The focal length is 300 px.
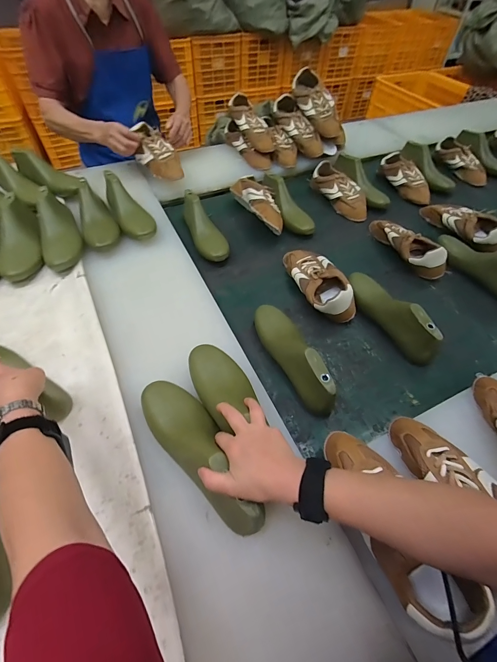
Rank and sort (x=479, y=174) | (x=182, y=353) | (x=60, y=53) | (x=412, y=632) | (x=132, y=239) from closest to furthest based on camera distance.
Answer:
(x=412, y=632), (x=182, y=353), (x=132, y=239), (x=60, y=53), (x=479, y=174)

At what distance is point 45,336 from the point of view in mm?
584

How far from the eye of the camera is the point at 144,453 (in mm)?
464

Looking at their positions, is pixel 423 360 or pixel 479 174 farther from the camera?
pixel 479 174

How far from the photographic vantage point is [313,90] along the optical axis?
3.338 ft

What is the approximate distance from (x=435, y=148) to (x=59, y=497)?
61.10 inches

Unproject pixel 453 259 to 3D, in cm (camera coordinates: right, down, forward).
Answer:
(56.4, -19.8, 83.5)

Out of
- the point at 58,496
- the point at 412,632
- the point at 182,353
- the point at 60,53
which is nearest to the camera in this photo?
the point at 58,496

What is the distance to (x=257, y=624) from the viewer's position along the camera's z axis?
14.82 inches

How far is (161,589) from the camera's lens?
366 mm

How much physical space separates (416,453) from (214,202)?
33.71 inches

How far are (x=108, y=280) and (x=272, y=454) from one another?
0.528m

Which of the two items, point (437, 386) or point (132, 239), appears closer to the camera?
point (437, 386)

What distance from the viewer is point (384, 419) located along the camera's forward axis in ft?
1.844

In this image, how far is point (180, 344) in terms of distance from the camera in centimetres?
60.5

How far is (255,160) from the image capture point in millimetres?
1013

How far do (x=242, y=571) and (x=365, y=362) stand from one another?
430 mm

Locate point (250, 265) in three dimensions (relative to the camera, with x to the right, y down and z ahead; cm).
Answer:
(0.5, -17.0, 79.2)

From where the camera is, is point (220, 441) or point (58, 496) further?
point (220, 441)

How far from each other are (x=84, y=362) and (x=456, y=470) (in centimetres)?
62.1

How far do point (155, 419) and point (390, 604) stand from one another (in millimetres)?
386

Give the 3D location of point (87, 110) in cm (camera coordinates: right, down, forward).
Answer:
(-54.9, -75.4, 103.7)

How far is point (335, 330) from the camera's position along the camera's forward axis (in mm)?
682
